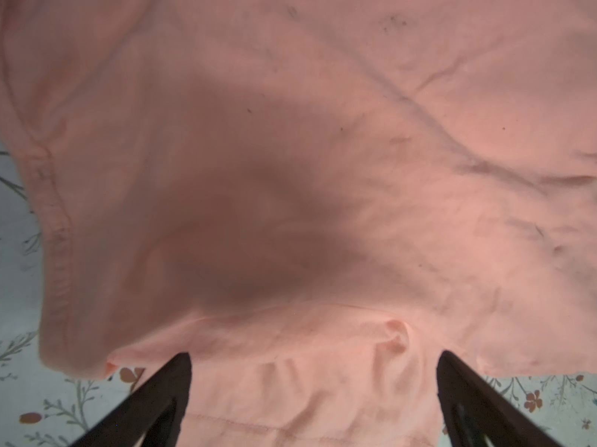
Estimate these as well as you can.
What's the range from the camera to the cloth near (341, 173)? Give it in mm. It's about 139 mm away.
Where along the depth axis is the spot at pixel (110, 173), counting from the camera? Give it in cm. Estimated at 12.3 cm.
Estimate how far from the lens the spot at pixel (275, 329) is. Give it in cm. Approximately 14.6 cm.
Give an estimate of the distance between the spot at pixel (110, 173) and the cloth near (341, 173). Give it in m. Looks like 0.113 m.
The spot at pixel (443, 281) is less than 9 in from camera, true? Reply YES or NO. YES
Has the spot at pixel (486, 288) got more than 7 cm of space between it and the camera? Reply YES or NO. YES
